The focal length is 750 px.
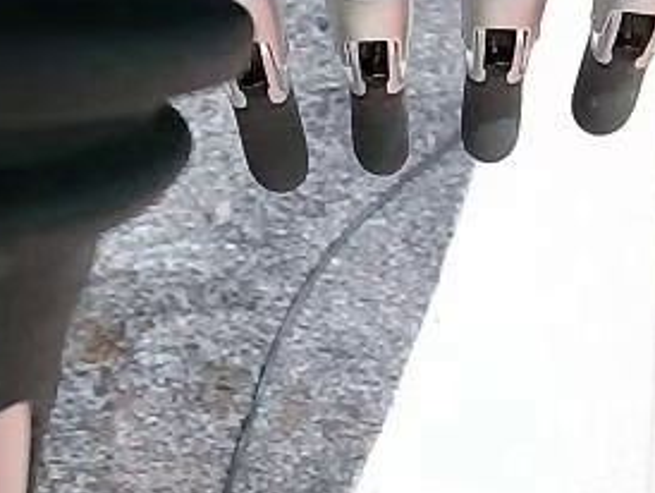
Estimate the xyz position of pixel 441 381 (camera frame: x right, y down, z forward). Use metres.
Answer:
(0.096, 0.114, 0.621)

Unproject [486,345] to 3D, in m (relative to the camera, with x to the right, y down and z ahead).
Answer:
(0.139, 0.086, 0.642)

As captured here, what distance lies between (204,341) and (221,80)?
49.1 centimetres

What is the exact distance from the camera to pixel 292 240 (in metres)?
0.578

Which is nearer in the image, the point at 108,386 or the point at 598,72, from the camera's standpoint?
the point at 598,72

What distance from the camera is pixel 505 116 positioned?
18.1 centimetres

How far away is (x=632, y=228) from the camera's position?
0.716m

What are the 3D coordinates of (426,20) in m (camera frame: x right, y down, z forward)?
(0.083, -0.183, 0.635)

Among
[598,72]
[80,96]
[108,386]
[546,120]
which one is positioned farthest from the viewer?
[546,120]

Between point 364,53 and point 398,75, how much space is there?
0.036 feet

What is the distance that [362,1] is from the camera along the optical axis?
0.137m

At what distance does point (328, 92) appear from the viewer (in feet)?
1.953

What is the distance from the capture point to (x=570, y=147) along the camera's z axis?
69.4cm

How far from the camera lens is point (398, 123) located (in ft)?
0.571

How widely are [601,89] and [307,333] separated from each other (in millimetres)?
435

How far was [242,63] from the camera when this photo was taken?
71 mm

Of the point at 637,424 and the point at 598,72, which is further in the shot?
the point at 637,424

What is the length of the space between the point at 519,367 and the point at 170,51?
24.89 inches

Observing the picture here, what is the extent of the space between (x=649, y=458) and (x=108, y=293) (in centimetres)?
52.2

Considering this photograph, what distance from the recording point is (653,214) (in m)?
0.727

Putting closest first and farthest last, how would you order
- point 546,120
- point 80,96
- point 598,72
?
point 80,96 < point 598,72 < point 546,120

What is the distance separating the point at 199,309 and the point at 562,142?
368 millimetres
